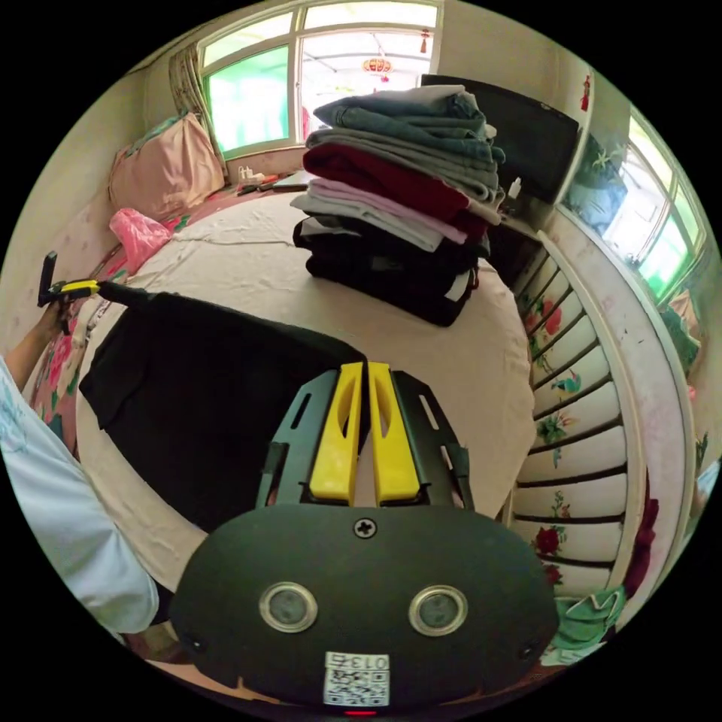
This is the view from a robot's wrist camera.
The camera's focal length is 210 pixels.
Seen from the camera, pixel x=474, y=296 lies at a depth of 39.9 centimeters.
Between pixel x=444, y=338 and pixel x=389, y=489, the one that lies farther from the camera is pixel x=444, y=338.
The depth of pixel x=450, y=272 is 28.5 centimeters.
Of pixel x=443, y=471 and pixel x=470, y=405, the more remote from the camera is pixel x=470, y=405.
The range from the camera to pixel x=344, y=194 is 26.5 centimeters.
